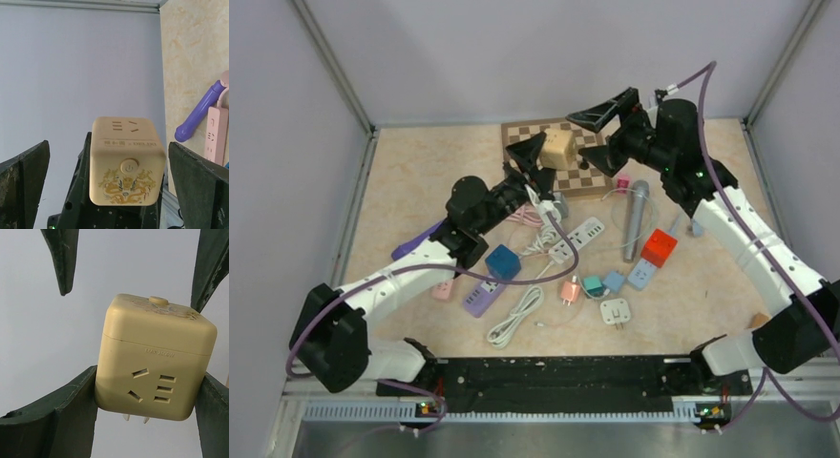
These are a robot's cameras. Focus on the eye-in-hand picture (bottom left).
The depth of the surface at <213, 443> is 95 mm.
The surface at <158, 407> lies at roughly 115 mm from the camera.
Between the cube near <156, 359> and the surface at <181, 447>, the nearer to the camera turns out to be the cube near <156, 359>.
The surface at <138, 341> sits 105 mm from the camera.
